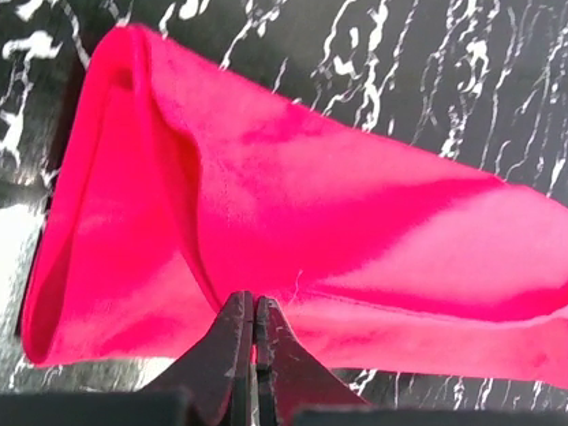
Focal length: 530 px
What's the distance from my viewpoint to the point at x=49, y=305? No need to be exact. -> Approximately 24 cm.
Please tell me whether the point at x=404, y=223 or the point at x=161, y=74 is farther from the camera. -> The more distant is the point at x=404, y=223.
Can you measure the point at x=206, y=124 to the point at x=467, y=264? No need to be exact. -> 24 cm or so.
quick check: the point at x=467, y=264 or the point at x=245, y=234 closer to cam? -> It's the point at x=245, y=234.
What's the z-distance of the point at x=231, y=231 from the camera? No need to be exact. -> 26 cm from the camera.
